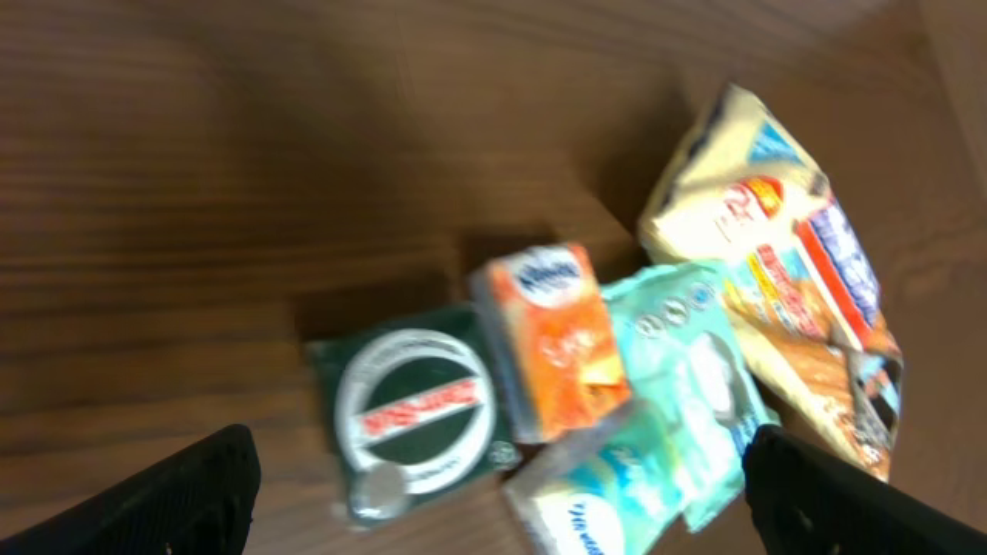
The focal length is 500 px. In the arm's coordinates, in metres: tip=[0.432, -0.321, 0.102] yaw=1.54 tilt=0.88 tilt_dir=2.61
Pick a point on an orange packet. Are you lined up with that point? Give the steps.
Orange packet: at (535, 287)
Spot straight below the gripper: (370, 442)
Offset right in the image: about 0.058 m
Offset up in the image: about 0.059 m
Image right, in the arm's axes = (cos(yaw), sin(yaw)) = (cos(1.54), sin(1.54)) = (0.031, 1.000)
Image up, in the arm's axes = (-sin(yaw), cos(yaw)) = (-1.000, 0.031)
Move = offset right * image right + offset up * image up = 0.058 * (0.031, 1.000) + 0.059 * (-1.000, 0.031) = (-0.057, 0.060) m
Goal = tip + move = (0.432, -0.321) + (-0.057, 0.060) = (0.375, -0.261) m
Distance to move = sqrt((-0.057)^2 + 0.060^2) = 0.083 m
Lined up (within 0.02 m)? 0.083 >= 0.02, so no
